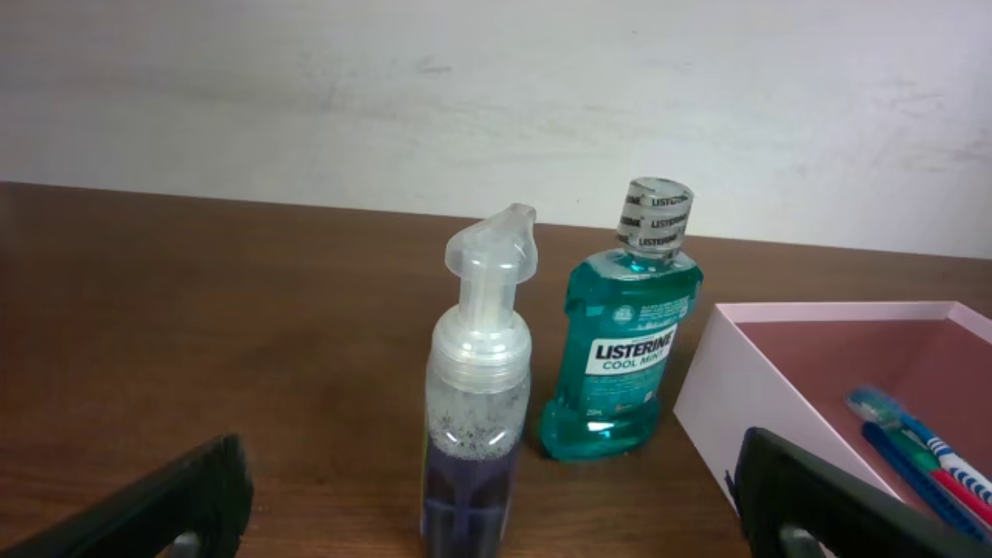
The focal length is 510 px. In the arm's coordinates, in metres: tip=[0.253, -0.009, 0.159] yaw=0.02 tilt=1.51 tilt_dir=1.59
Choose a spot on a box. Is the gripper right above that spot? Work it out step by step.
Box: pixel (791, 354)
Spot straight below the gripper: below the picture
Gap right in the picture ≈ 0.205 m
Gap up in the picture ≈ 0.199 m
Picture right, in the arm's axes = (cos(yaw), sin(yaw)) = (cos(0.02), sin(0.02)) = (1.000, 0.020)
Picture up, in the arm's axes = (-sin(yaw), cos(yaw)) = (-0.020, 1.000)
Move = gap right × picture right + gap up × picture up = 0.205 × (1.000, 0.020) + 0.199 × (-0.020, 1.000) = (0.201, 0.203) m
Target = tip + move = (0.253, -0.009) + (0.201, 0.203) = (0.454, 0.194) m
Length of the move = √(0.201² + 0.203²) = 0.286 m
Lined up (within 0.02 m)? 0.286 ≥ 0.02, so no
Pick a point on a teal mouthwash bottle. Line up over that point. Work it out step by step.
Teal mouthwash bottle: pixel (636, 281)
Spot straight below the gripper: below the picture
Gap right in the picture ≈ 0.071 m
Gap up in the picture ≈ 0.148 m
Picture right, in the arm's axes = (cos(yaw), sin(yaw)) = (cos(0.02), sin(0.02)) = (1.000, 0.020)
Picture up, in the arm's axes = (-sin(yaw), cos(yaw)) = (-0.020, 1.000)
Move = gap right × picture right + gap up × picture up = 0.071 × (1.000, 0.020) + 0.148 × (-0.020, 1.000) = (0.068, 0.149) m
Target = tip + move = (0.253, -0.009) + (0.068, 0.149) = (0.321, 0.140) m
Length of the move = √(0.068² + 0.149²) = 0.164 m
Lined up before moving (within 0.02 m)? 0.164 ≥ 0.02, so no
